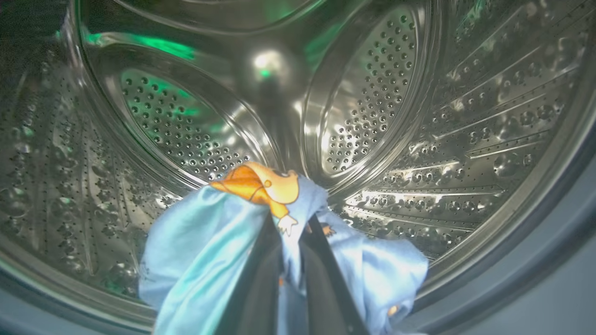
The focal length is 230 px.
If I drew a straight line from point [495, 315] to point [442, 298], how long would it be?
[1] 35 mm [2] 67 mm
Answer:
[1]
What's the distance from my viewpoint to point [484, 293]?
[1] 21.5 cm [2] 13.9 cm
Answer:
[2]
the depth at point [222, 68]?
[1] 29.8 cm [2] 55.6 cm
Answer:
[1]
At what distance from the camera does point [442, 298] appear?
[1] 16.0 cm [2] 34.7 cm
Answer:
[1]
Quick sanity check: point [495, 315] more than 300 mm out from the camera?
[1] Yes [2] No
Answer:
[2]
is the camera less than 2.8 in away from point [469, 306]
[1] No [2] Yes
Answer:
[1]
